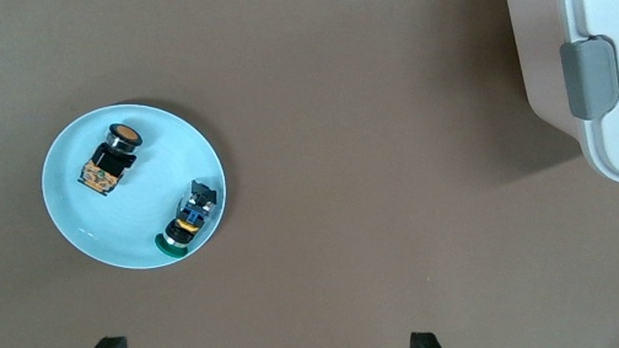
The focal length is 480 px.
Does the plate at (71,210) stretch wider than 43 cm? no
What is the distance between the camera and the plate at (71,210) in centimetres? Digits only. 51.2
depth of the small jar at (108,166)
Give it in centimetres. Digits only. 47.2
